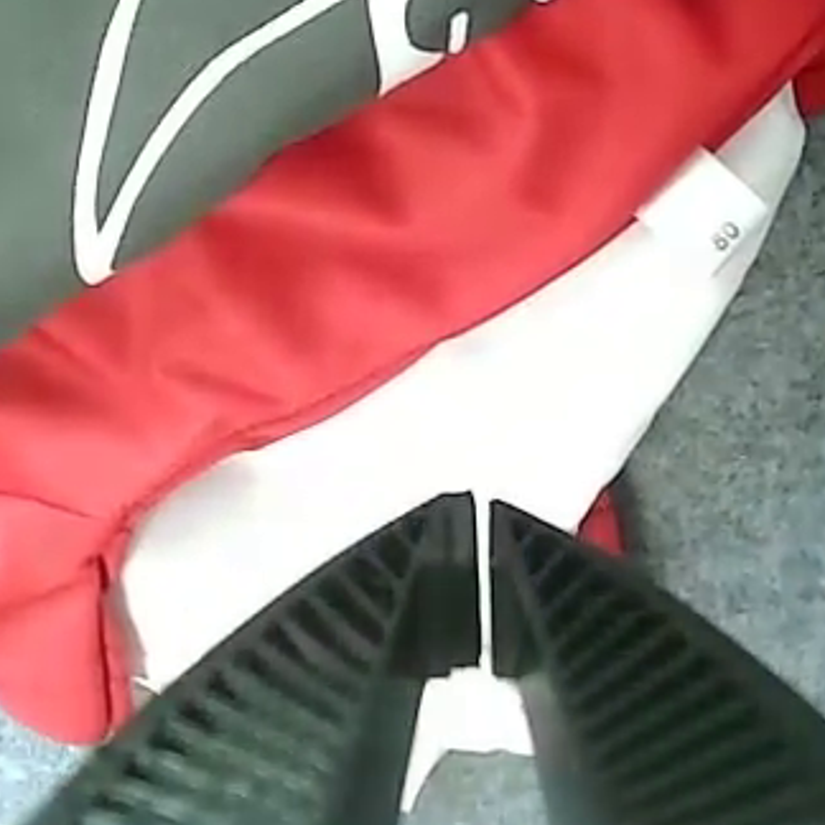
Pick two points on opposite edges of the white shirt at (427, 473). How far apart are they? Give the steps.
Actual size ≈ 12.7 cm
Endpoints: (138, 663), (752, 262)
Apparent size = √((752 - 138)² + (663 - 262)²) = 733 px
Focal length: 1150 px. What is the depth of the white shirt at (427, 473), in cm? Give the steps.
Distance = focal length · actual size / apparent size = 1150 · 12.7 / 733 = 19.9 cm
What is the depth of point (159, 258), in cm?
18.0
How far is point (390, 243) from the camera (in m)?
0.180
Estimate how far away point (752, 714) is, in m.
0.090
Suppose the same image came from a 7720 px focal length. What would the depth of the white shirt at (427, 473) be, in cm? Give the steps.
Distance = focal length · actual size / apparent size = 7720 · 12.7 / 733 = 133.8 cm
